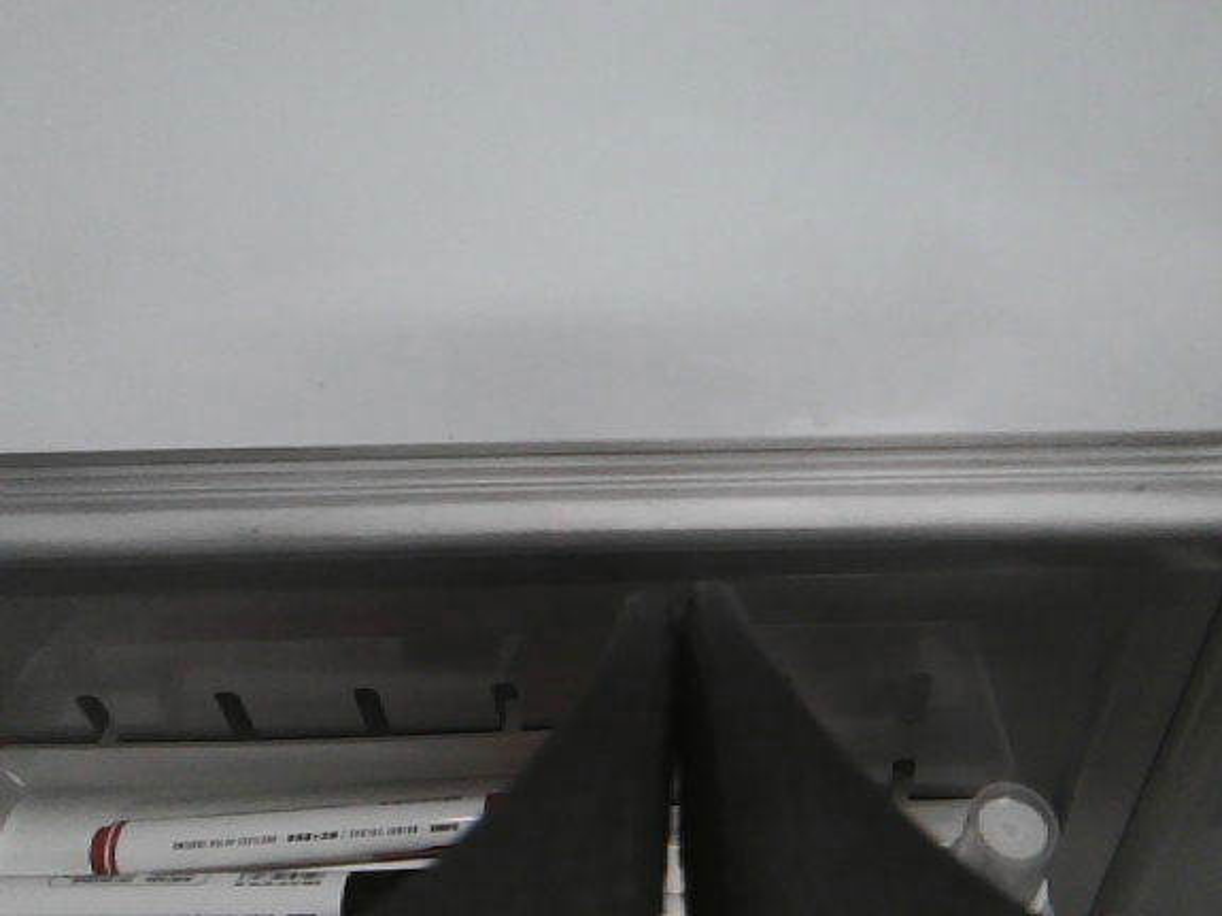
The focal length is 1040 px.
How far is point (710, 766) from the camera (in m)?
0.079
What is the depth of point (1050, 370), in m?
0.194
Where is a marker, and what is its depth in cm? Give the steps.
Pixel: (319, 836)
Edges: (286, 811), (290, 866)
Size in the image = sqrt((290 - 286)**2 + (866 - 811)**2) = 55 px
True size ~ 1.5 cm
Distance from the camera = focal length * true size / size in the image = 1040 * 1.5 / 55 = 28.4 cm
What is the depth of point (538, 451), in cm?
19.6
